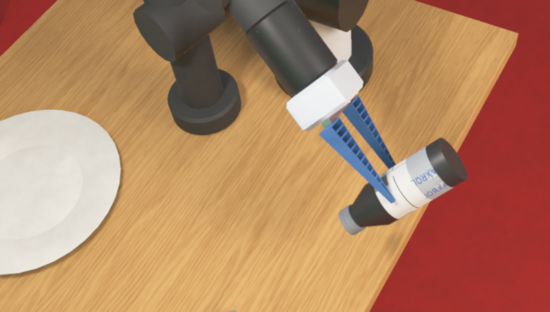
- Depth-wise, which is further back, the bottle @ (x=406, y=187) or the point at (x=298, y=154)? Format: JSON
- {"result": "point at (x=298, y=154)"}
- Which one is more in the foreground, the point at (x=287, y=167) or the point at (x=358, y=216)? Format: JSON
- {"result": "point at (x=358, y=216)"}
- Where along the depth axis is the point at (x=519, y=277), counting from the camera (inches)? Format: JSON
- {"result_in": 65.2}
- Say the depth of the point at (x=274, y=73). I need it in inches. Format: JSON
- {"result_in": 28.4}
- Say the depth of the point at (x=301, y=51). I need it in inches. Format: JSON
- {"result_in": 27.5}
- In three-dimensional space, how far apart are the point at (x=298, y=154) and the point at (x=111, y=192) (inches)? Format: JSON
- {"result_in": 9.6}
